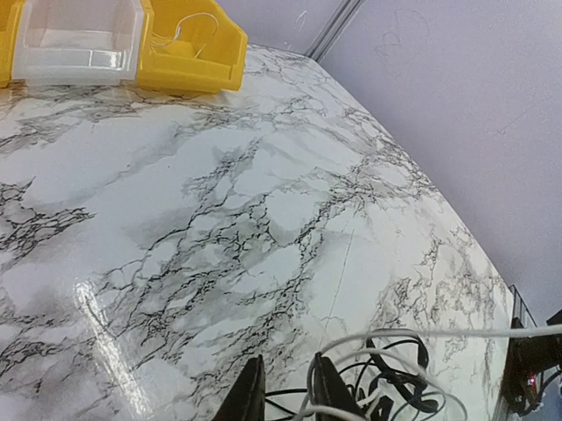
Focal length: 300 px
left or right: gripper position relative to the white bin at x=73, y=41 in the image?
Right
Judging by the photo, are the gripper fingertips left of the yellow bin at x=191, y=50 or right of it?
Right
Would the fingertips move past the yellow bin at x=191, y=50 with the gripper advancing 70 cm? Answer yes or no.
Yes
